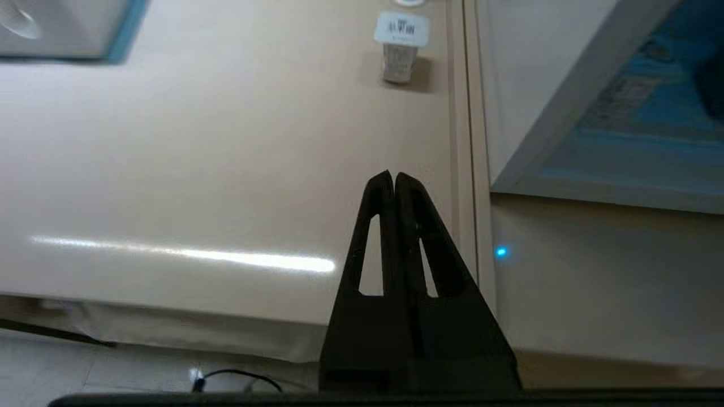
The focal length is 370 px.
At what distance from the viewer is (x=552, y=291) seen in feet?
1.160

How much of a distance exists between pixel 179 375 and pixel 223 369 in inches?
5.36

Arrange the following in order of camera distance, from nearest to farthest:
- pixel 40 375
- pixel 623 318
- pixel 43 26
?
1. pixel 623 318
2. pixel 43 26
3. pixel 40 375

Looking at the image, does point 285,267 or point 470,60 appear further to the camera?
point 470,60

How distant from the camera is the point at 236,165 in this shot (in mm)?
408

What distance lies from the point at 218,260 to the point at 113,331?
627 mm

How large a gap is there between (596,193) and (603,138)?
0.057 metres

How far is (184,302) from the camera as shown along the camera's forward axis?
33.8cm

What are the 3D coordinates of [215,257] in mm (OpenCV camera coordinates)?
(-144, 51, 359)

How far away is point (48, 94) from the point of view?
45.0 centimetres

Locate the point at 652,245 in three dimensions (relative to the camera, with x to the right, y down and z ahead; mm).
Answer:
(300, 42, 377)

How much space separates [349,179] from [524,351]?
0.786 ft

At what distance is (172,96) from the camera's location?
0.454 m

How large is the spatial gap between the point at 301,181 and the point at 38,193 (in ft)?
0.906

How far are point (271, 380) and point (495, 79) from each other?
1.061m

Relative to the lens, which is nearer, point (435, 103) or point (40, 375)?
point (435, 103)

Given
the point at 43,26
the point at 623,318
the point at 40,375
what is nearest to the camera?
the point at 623,318

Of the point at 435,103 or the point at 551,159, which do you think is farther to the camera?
the point at 435,103

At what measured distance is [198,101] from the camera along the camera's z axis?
1.480 ft

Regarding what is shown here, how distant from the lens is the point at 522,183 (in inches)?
14.38

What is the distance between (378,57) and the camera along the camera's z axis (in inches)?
19.50

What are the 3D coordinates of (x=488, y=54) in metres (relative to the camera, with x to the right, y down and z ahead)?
(0.148, -0.177, 0.429)

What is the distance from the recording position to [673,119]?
1.261 ft
